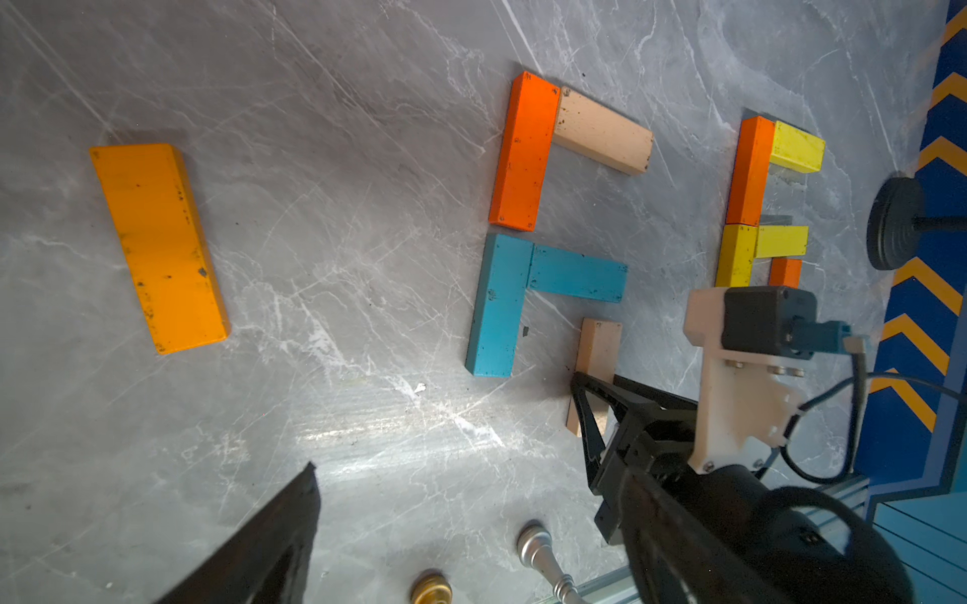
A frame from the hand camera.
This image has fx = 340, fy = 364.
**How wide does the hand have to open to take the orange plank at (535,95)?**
3.1 cm

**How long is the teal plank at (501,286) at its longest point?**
8.8 cm

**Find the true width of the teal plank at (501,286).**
3.3 cm

